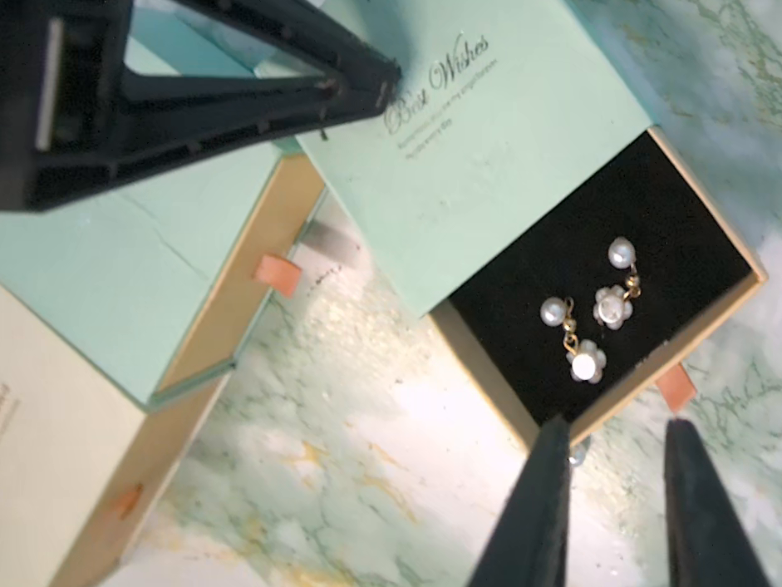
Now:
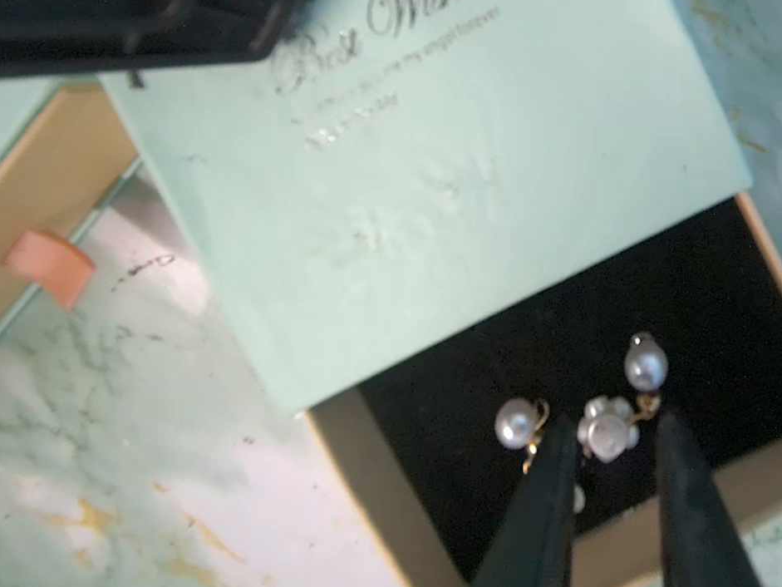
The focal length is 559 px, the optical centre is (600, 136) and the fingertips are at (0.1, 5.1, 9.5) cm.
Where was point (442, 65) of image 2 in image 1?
[472, 97]
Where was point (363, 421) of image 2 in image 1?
[459, 324]
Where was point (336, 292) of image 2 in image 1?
[434, 237]
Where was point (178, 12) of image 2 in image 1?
[341, 94]
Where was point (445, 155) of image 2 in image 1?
[481, 146]
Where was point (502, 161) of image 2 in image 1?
[512, 143]
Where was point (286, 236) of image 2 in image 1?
[404, 211]
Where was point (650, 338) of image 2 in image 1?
[623, 238]
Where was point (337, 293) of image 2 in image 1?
[434, 237]
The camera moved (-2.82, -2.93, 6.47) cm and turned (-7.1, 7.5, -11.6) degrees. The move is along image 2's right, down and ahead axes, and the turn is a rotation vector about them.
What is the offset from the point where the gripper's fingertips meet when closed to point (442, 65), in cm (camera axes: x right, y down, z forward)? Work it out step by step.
Match in image 1: (472, 97)
Lens distortion: small
With the camera's turn undone = (472, 97) rotated by (7.1, -7.5, 11.6) degrees = (408, -10)
Disparity in y = -10 - 65 = -75 px
Pixels from centre = -10 - 136 = -146 px
Depth = (focal length * move down - pixels from centre * move ahead) / disparity = (559 * (-2.93) - (-146) * 6.47) / (-75) = (-1637.87 - (-944.62)) / (-75) = -693.25 / (-75) = 9.2 cm
Right of the camera = (x - centre x) * depth / focal length = (442 - 600) * 9.2 / 559 = -2.6 cm
Down from the camera = (y - centre y) * depth / focal length = (65 - 136) * 9.2 / 559 = -1.2 cm
Offset = (right, down, depth) - fingertips = (-2.6, -1.2, 9.2) - (0.1, 5.1, 9.5) = (-2.7, -6.3, -0.3) cm
Between the fingers? no
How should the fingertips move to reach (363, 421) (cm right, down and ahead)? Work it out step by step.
Match in image 1: (459, 324)
Lens distortion: small
With the camera's turn undone = (459, 324) rotated by (7.1, -7.5, 11.6) degrees = (355, 217)
Disparity in y = 217 - 421 = -204 px
Pixels from centre = 217 - 136 = 81 px
Depth = (focal length * move down - pixels from centre * move ahead) / disparity = (559 * (-2.93) - 81 * 6.47) / (-204) = (-1637.87 - 524.07) / (-204) = -2161.94 / (-204) = 10.6 cm
Right of the camera: about -4.5 cm
Down from the camera: about 5.1 cm
Offset = (right, down, depth) - fingertips = (-4.5, 5.1, 10.6) - (0.1, 5.1, 9.5) = (-4.6, 0.0, 1.1) cm
Between the fingers? maybe
